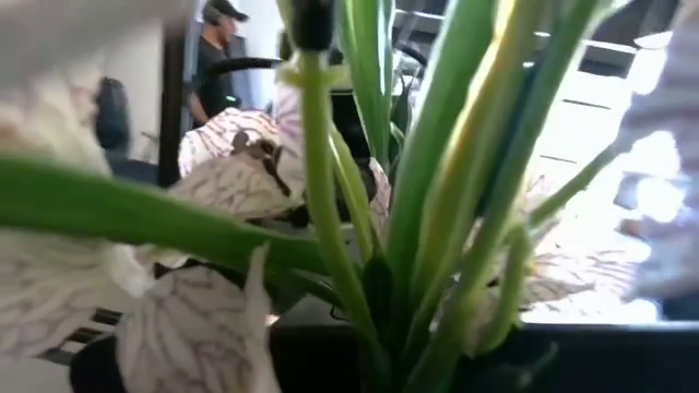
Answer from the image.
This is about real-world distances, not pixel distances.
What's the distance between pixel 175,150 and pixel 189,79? roughly 106 mm
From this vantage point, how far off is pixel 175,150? Around 527 mm.
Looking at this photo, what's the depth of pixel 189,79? The camera is 507 mm from pixel 189,79.
